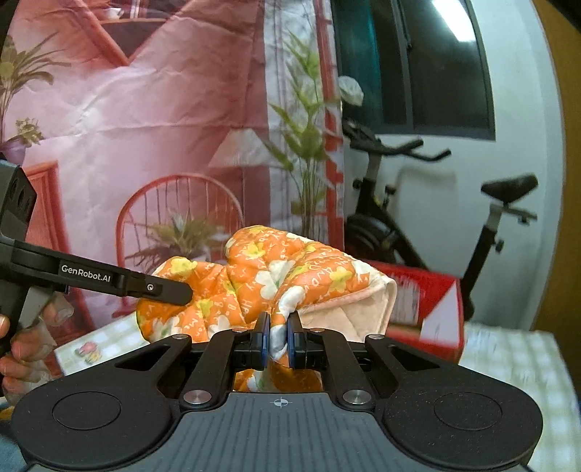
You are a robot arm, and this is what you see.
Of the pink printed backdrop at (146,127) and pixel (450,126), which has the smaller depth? the pink printed backdrop at (146,127)
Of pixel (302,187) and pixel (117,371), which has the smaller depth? pixel (117,371)
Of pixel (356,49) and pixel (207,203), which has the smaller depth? pixel (207,203)
